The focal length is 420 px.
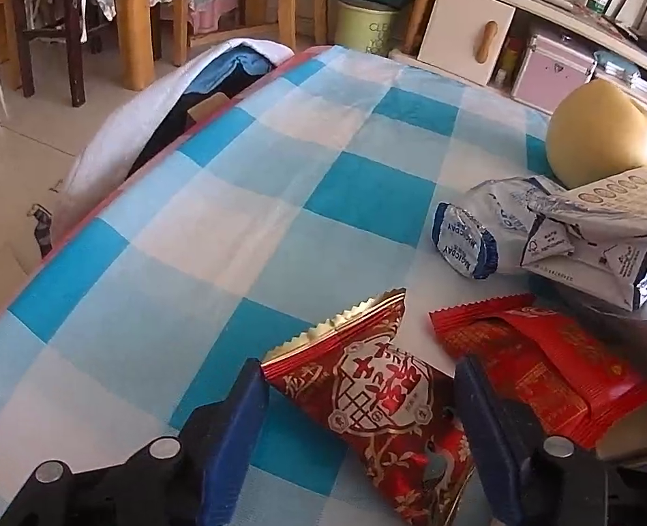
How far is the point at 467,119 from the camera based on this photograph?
29.9 cm

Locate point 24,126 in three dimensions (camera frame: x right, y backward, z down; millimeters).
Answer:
(-989, -1053, -435)

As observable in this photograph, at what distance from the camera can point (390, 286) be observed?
0.181m

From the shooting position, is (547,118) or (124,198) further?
(547,118)

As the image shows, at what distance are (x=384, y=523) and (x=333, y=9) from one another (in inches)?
65.31

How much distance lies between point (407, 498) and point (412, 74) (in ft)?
1.126

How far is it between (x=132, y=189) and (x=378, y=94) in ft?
0.655

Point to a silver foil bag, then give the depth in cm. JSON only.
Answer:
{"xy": [621, 239], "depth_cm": 11.7}

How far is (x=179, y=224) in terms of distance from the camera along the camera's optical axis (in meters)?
0.191

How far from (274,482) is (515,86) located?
138.6 centimetres

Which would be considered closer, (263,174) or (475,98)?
(263,174)

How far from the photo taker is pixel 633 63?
982 millimetres

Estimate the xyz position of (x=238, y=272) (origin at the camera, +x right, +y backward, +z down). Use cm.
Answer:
(-3.7, -17.7, 0.4)

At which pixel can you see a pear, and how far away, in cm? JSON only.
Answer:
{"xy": [600, 136], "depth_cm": 20.4}

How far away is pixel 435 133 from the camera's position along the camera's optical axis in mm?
276

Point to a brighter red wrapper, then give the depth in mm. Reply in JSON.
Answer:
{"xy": [553, 361], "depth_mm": 119}

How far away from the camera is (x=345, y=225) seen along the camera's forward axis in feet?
0.666

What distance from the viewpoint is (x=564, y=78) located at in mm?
1049

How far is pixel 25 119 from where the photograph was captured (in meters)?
1.086

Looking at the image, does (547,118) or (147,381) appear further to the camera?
(547,118)

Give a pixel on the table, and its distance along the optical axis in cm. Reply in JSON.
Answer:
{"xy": [246, 198], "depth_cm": 20.9}
